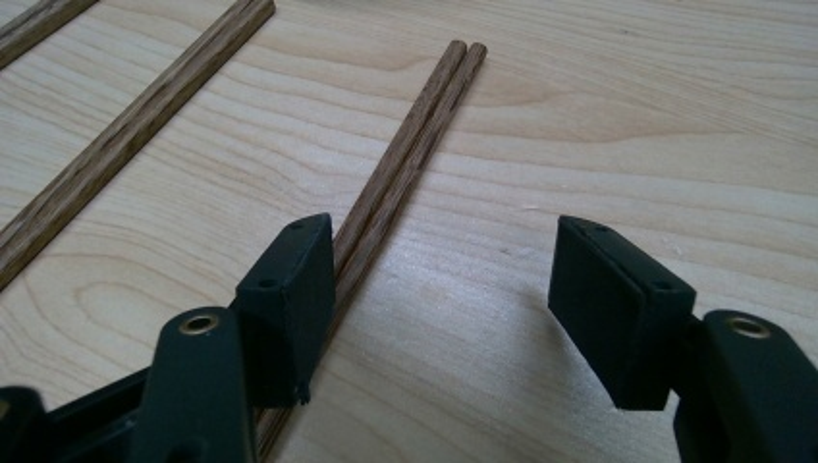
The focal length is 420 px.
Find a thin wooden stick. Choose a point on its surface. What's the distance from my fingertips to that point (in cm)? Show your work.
Where the fingertips would meet: pixel (441, 255), depth ~ 11.2 cm
Thin wooden stick: pixel (31, 228), depth ~ 12.6 cm
Ahead = object depth - fingertip depth = 12.6 - 11.2 = 1.4 cm
Right of the fingertips ~ -12.2 cm
Down from the fingertips ~ -0.7 cm
Straight-line distance = sqrt(ahead**2 + right**2 + down**2) = sqrt(1.4**2 + (-12.2)**2 + (-0.7)**2) = 12.3 cm
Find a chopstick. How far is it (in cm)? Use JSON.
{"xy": [384, 195], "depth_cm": 13.0}
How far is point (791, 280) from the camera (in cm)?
11.2
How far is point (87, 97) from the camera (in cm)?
16.1
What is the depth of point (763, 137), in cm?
13.7
